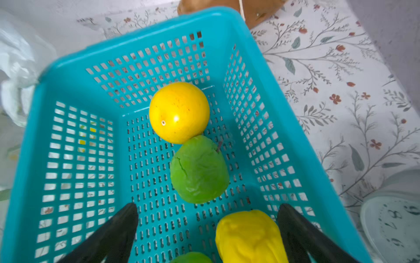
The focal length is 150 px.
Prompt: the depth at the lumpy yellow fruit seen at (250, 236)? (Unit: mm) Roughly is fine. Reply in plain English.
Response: Roughly 140 millimeters from the viewpoint.

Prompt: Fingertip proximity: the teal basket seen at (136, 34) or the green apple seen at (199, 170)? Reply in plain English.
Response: Looks like the green apple.

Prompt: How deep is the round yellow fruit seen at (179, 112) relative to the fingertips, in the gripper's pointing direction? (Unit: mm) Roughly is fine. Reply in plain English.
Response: Looks like 124 millimeters.

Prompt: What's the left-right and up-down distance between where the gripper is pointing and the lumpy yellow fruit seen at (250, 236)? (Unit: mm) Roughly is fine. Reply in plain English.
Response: You'd go 40 millimeters right and 61 millimeters down.

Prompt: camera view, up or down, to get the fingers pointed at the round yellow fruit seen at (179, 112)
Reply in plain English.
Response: In the picture, up.

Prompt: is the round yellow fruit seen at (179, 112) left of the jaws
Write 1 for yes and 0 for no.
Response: 1

